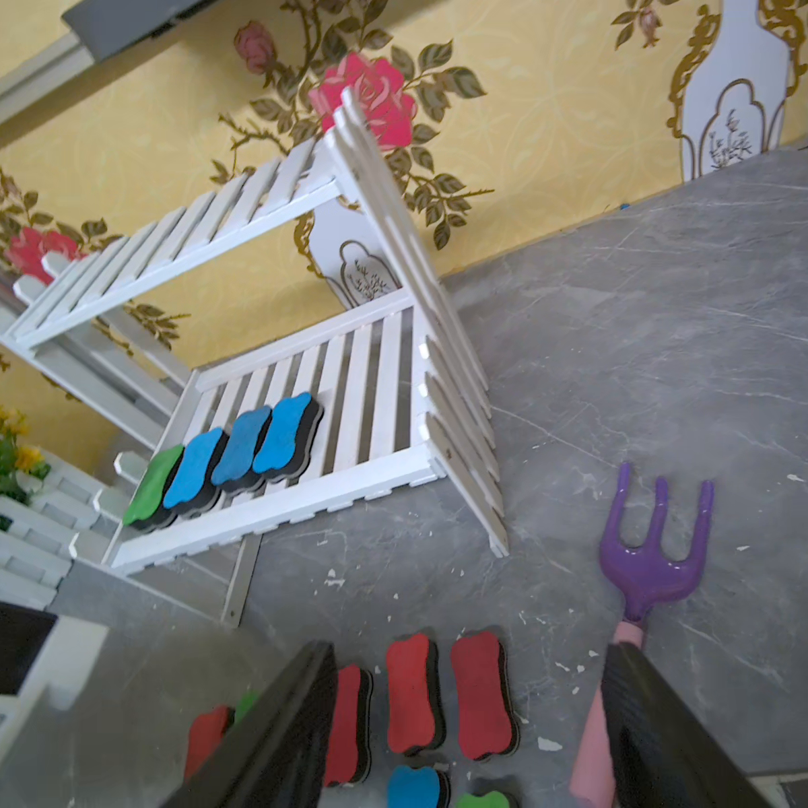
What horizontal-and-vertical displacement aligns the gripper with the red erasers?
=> 12 millimeters right, 215 millimeters down
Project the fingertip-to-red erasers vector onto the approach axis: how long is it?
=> 133 millimeters
